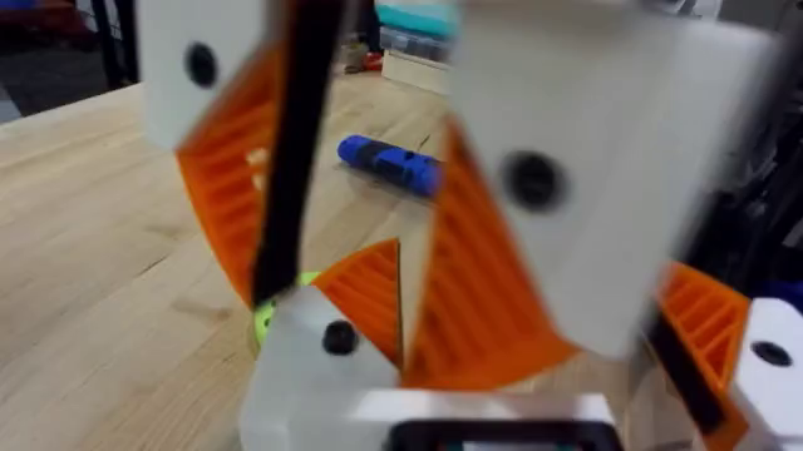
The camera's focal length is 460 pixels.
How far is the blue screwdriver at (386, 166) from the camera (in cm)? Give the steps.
True size ≈ 4.4 cm
Edges: (383, 180), (393, 146)
Size in the image = sqrt((393 - 383)^2 + (180 - 146)^2) = 35 px
Depth = focal length * true size / size in the image = 460 * 4.4 / 35 = 57.8 cm
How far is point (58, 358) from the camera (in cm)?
31.0
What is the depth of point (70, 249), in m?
0.394
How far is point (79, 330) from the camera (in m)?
0.331
